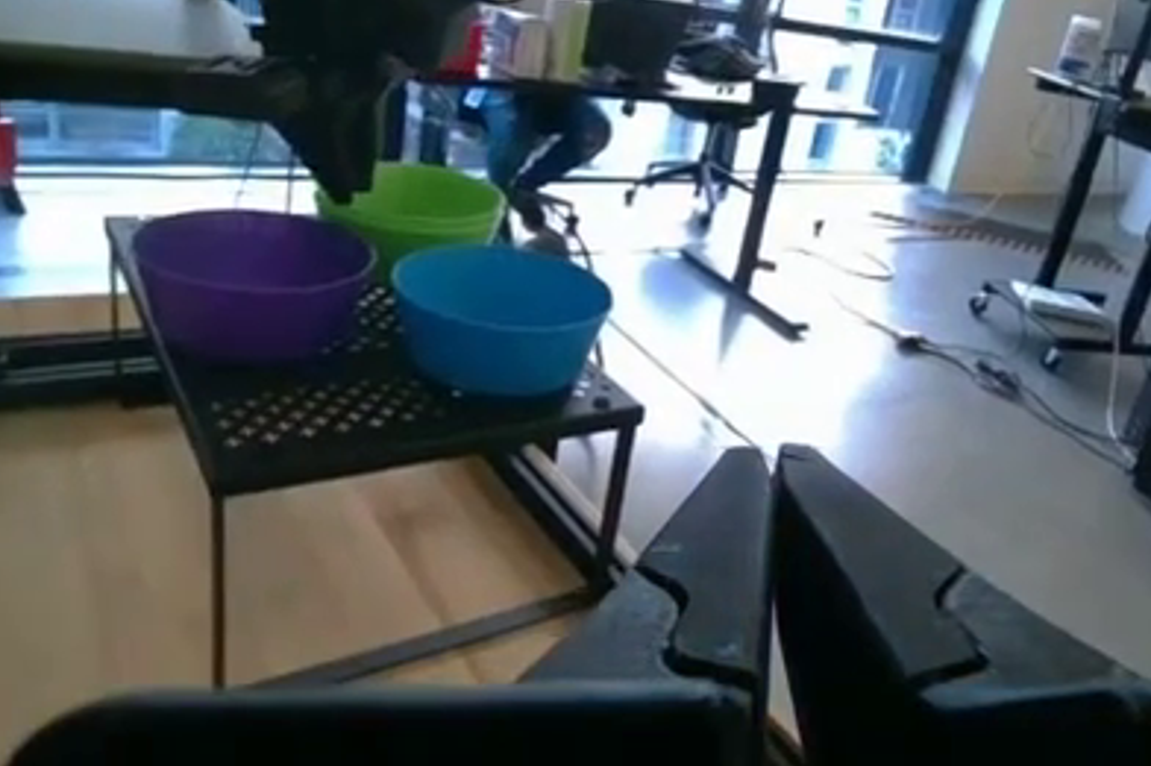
Input: Given that the purple plastic bowl at (280, 262) won't move, must the blue bowl at (524, 347) go left or right to reach it?
Output: left
Input: Is the purple plastic bowl at (280, 262) too wide relative to a 20 centimetres gripper opening? Return a boolean.
Output: false
